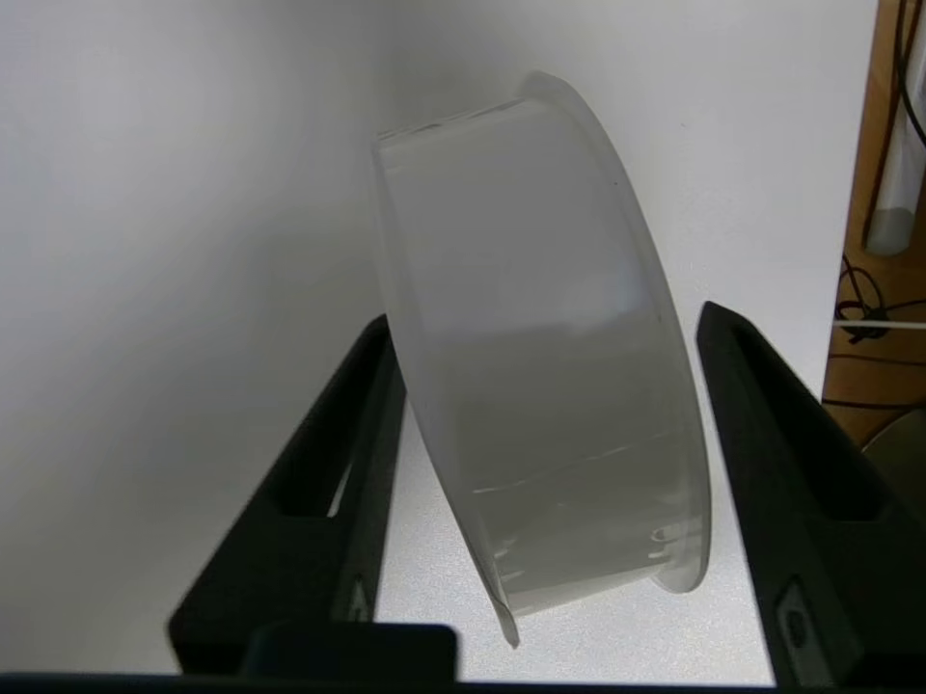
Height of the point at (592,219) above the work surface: 4.2 inches.
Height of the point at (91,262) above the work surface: 0.0 inches.
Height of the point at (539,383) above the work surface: 4.3 inches.
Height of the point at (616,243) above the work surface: 4.3 inches.
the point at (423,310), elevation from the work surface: 4.2 inches.
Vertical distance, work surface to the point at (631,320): 4.3 inches.
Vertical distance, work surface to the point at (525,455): 4.2 inches.
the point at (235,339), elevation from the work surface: 0.0 inches.
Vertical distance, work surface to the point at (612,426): 4.2 inches.
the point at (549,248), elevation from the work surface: 4.3 inches.
